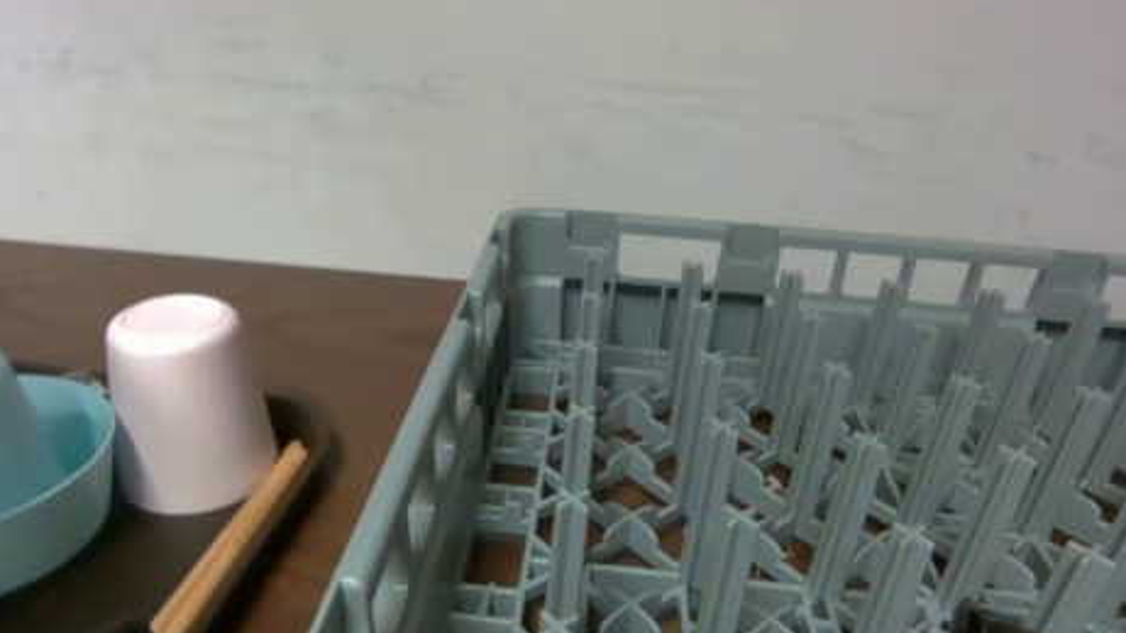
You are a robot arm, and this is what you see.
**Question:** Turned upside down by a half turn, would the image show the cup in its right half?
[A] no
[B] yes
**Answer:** B

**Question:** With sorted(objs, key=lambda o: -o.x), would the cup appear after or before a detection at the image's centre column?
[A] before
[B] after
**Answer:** B

